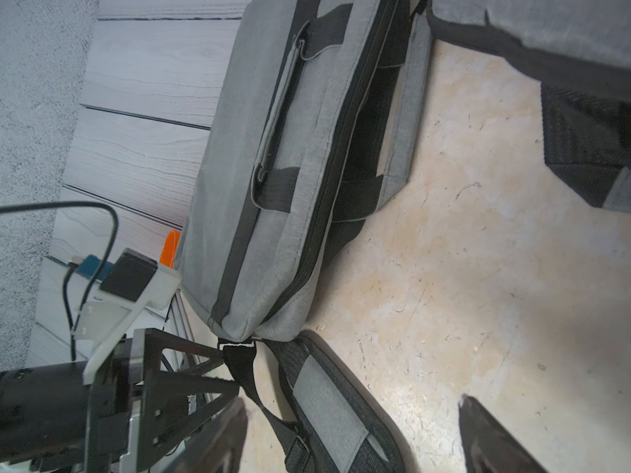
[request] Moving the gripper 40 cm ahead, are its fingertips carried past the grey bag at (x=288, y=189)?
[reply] yep
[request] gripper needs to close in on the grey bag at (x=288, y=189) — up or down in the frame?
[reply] up
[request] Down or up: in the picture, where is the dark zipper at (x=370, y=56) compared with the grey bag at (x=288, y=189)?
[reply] up
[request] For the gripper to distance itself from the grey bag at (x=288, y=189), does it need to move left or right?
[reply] right
